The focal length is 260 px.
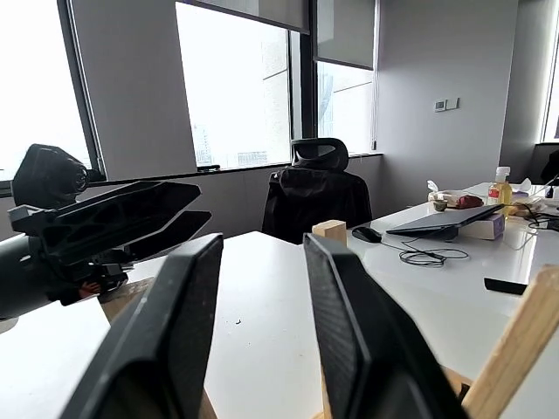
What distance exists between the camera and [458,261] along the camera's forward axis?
23.89 inches

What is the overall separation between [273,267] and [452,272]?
1.274ft

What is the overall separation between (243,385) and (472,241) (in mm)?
687

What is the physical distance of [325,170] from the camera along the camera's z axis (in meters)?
1.018

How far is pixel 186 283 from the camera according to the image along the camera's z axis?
0.216ft

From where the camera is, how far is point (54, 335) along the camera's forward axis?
489mm

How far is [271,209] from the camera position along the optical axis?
1.267m

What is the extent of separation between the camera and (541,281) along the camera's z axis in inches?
3.88

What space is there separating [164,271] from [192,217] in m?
0.139

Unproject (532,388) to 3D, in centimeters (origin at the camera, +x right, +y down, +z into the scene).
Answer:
(30.2, 18.7, 29.9)

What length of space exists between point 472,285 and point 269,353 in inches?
16.06

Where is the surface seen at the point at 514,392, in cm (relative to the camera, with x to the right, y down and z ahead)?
(10.3, 7.0, 11.0)

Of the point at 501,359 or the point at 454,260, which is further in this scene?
the point at 454,260

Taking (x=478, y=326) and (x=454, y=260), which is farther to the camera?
(x=454, y=260)

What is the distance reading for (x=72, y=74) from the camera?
1.210 metres

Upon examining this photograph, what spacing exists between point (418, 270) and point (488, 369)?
1.724ft

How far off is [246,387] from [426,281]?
0.409 m

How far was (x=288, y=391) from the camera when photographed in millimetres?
332

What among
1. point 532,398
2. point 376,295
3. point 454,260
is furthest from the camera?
point 454,260

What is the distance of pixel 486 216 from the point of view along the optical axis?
2.335 ft

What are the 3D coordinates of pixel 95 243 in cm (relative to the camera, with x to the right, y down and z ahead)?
(-9.8, 1.0, 14.9)

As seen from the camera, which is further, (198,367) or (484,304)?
(484,304)

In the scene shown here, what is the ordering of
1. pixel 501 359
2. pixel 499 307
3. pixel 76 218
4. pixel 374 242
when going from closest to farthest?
pixel 501 359, pixel 76 218, pixel 499 307, pixel 374 242
